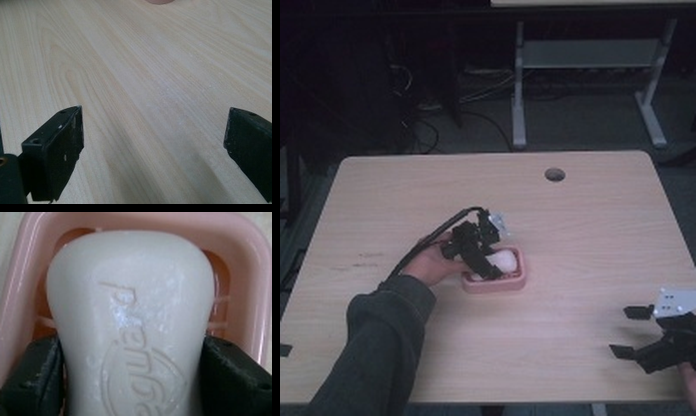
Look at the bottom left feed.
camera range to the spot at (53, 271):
84 mm
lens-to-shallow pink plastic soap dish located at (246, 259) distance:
108 mm
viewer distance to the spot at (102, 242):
83 mm
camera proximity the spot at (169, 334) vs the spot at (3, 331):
the spot at (169, 334)
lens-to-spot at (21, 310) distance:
100 mm
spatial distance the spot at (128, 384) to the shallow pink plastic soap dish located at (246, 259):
62 mm
